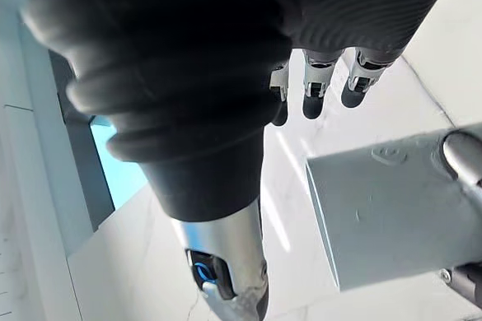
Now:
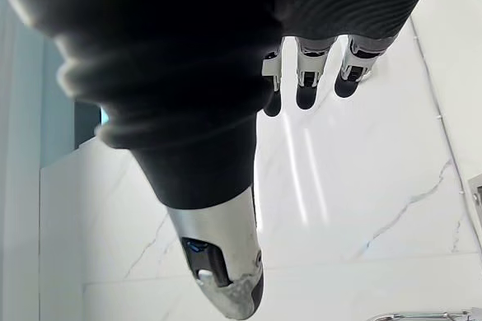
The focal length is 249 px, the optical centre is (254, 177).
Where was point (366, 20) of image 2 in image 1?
on the gripper
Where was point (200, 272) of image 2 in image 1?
on the gripper
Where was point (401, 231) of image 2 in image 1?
hidden
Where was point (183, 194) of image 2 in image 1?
on the gripper
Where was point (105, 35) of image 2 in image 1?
on the gripper
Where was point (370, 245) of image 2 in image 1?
hidden
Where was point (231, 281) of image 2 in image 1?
on the gripper
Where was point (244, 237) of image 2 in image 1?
on the gripper
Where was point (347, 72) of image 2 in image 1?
moved
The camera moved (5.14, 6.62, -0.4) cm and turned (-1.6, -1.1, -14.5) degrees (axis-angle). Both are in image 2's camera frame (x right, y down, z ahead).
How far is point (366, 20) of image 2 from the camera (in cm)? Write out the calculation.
Same point in image 1: it moves with the camera, so can't triangulate
Depth by eye: about 7.9 cm
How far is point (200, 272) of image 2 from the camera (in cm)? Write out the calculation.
Same point in image 1: it moves with the camera, so can't triangulate
Depth by eye: about 7.3 cm
